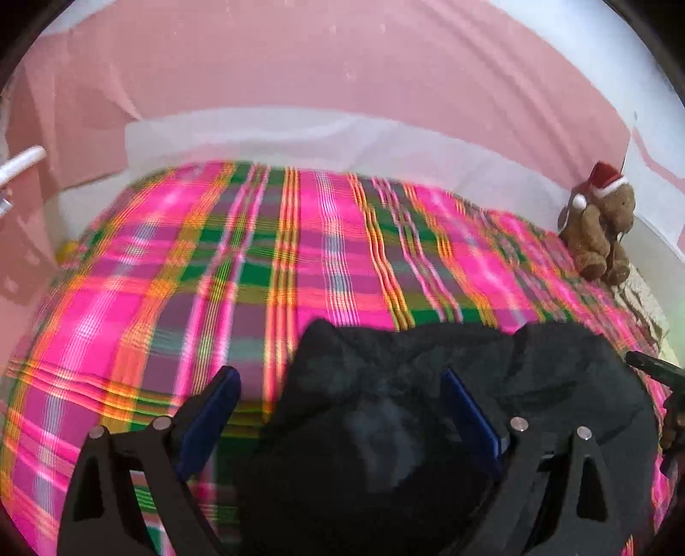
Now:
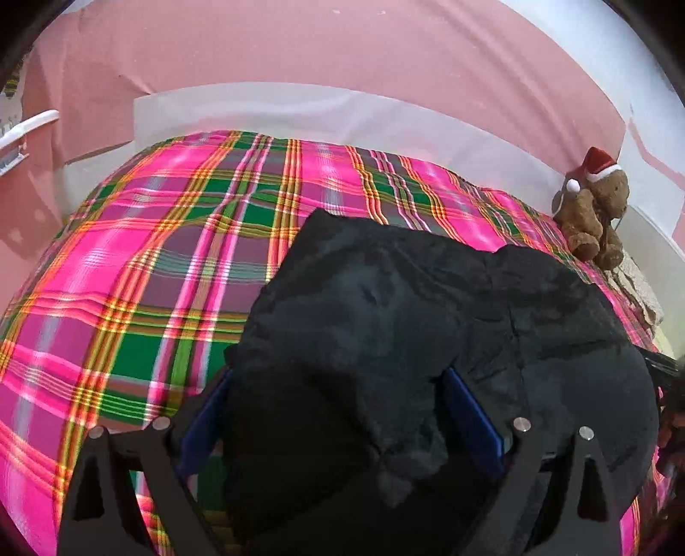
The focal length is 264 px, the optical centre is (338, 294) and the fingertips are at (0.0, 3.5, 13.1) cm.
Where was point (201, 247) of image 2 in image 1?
[196, 320]
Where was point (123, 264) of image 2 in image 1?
[116, 341]
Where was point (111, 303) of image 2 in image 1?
[110, 387]
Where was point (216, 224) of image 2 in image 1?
[210, 291]
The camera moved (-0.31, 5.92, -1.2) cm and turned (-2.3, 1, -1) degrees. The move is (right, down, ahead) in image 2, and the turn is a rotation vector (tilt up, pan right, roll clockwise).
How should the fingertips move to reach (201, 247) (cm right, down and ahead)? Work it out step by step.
Match in image 1: (196, 320)
Lens distortion: too large to triangulate
Depth by eye ≈ 23.2 cm
Right of the camera ≈ -13.5 cm
Down from the camera ≈ -4.6 cm
Offset = (right, down, depth) - fingertips = (-13.5, -4.6, 23.2) - (0.0, 3.5, 13.1) = (-13.5, -8.1, 10.1) cm
Between the fingers? no
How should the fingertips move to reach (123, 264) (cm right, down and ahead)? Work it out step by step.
Match in image 1: (116, 341)
Lens distortion: too large to triangulate
Depth by eye ≈ 18.7 cm
Right of the camera ≈ -20.3 cm
Down from the camera ≈ -2.8 cm
Offset = (right, down, depth) - fingertips = (-20.3, -2.8, 18.7) - (0.0, 3.5, 13.1) = (-20.3, -6.3, 5.6) cm
Between the fingers? no
